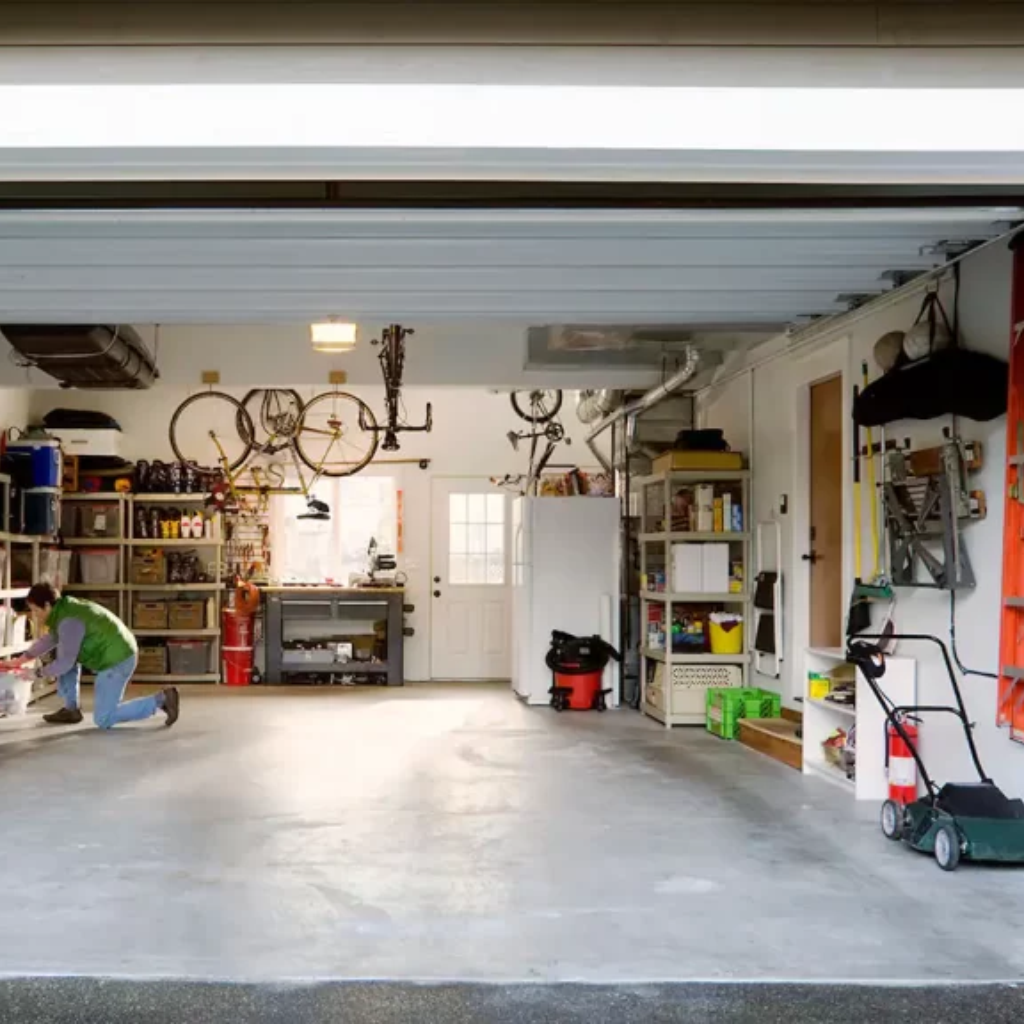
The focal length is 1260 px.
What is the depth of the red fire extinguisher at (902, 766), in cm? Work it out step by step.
Edges: (903, 720), (905, 804)
Physical size ≈ 37.3 cm
Size in pixels = √((905 - 903)² + (804 - 720)²) = 84 px
Distance = focal length × physical size / size in pixels = 1260 × 37.3 / 84 = 559.5 cm
